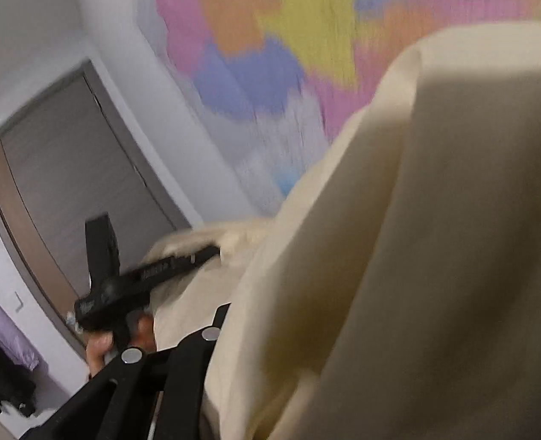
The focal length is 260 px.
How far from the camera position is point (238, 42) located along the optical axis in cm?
28.6

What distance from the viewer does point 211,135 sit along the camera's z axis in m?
0.57

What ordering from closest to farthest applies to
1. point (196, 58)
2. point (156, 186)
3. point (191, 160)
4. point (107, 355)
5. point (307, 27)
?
point (307, 27)
point (107, 355)
point (196, 58)
point (191, 160)
point (156, 186)

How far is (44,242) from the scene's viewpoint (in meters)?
0.94

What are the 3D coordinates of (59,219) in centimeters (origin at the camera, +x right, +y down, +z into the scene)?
(-103.6, 0.0, 99.0)

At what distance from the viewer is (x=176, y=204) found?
1324 mm

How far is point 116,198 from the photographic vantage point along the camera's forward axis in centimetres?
117.5

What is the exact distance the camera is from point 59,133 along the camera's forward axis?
985 mm

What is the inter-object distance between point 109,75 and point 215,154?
1.12m

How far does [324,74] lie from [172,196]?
4.014 ft

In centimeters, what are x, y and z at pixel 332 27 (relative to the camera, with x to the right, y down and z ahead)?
(5.5, -16.8, 18.1)

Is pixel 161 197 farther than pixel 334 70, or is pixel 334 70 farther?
pixel 161 197

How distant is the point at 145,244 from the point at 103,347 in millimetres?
1083

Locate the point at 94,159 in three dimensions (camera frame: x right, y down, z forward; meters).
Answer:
(-0.899, -0.307, 1.108)

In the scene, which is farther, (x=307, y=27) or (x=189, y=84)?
(x=189, y=84)

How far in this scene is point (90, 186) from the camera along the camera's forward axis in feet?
3.59

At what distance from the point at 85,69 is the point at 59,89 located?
186 mm

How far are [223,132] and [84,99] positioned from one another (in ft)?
3.83

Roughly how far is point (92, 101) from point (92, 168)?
38.4cm

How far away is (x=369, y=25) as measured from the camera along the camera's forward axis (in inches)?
6.11

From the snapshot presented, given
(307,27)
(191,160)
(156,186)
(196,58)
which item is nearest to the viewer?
(307,27)

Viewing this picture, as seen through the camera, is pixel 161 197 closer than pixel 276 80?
No

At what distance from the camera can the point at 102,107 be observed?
3.647 ft
